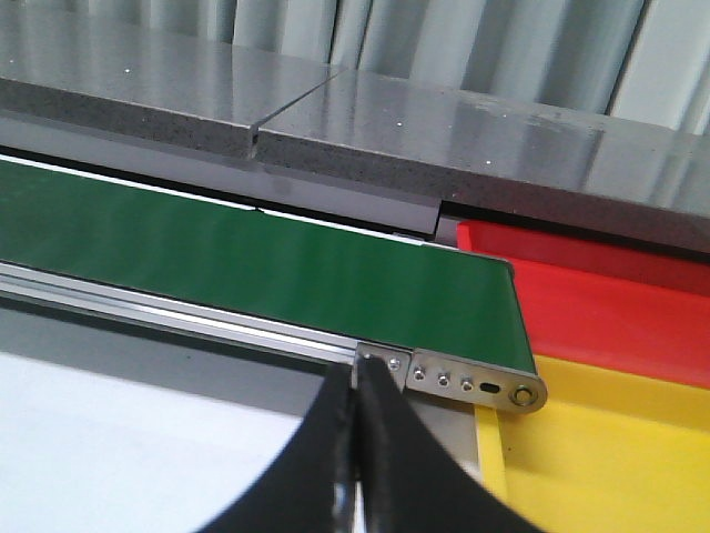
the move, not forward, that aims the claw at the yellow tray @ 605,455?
right 16.4 cm, then down 18.3 cm
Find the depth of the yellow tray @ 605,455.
36.6 cm
